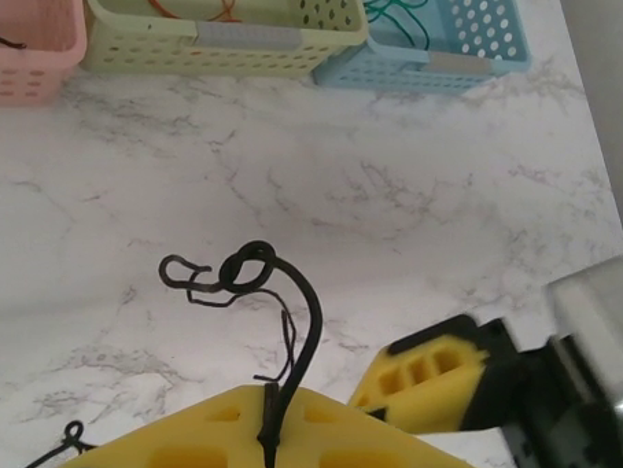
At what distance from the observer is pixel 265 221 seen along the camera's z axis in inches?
16.79

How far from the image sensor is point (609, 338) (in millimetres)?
141

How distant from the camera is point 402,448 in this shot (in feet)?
0.235

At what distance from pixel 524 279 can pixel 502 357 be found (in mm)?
409

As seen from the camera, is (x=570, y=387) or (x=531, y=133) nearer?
(x=570, y=387)

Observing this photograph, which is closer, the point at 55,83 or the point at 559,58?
the point at 55,83

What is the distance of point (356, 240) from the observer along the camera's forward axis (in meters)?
0.472

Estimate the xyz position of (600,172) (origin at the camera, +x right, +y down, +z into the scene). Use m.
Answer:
(0.370, -0.079, 0.720)

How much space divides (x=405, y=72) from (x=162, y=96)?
21.5cm

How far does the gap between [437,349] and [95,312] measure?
22.7 cm

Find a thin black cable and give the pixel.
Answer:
[292,331]

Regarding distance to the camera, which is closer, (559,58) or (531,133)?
(531,133)

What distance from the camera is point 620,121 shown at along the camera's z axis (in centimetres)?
77.4

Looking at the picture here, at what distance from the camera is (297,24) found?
479 millimetres

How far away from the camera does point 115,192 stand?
365 mm

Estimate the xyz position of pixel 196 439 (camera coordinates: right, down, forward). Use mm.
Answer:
(-16, 28, 71)

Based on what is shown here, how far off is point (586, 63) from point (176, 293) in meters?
0.703

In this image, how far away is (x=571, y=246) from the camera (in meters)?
0.648
